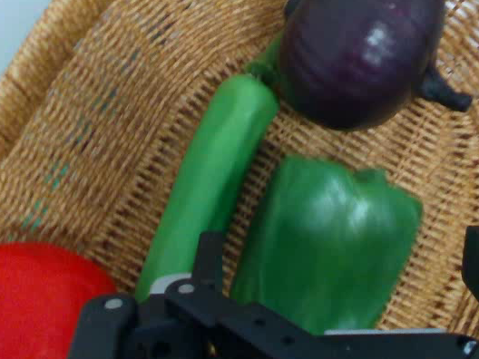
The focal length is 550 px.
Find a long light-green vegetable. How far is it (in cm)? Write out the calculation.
Location: (211, 174)
Edge pixels: (176, 180), (235, 205)
Apparent size = sqrt((235 - 176)**2 + (205 - 180)**2) = 64 px
Real size ~ 3.0 cm
Distance = focal length * real size / apparent size = 550 * 3.0 / 64 = 25.8 cm
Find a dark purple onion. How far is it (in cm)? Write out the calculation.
Location: (360, 43)
Edge pixels: (278, 58), (440, 32)
Apparent size = sqrt((440 - 278)**2 + (58 - 32)**2) = 164 px
Real size ~ 6.8 cm
Distance = focal length * real size / apparent size = 550 * 6.8 / 164 = 22.8 cm
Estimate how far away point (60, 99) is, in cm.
26.4
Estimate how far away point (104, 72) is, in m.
0.274
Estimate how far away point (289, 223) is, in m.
0.207
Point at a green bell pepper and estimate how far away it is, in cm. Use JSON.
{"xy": [334, 238], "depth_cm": 20.6}
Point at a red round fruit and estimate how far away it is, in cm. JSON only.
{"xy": [25, 319], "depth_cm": 20.6}
